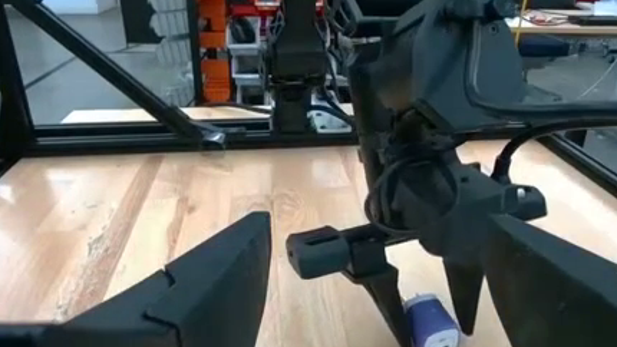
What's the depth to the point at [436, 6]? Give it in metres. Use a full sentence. In this image, the depth of the point at [436, 6] is roughly 0.228 m.
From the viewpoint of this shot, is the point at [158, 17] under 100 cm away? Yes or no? No.
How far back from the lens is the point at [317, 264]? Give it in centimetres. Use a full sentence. The distance from the camera to the point at [317, 264] is 29.2 cm.
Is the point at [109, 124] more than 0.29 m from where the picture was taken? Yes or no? Yes.
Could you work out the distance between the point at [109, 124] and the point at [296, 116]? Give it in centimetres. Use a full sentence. The point at [296, 116] lies at a distance from the point at [109, 124] of about 27.6 cm.
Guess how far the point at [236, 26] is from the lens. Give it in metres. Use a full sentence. The camera sees the point at [236, 26] at a depth of 2.260 m.
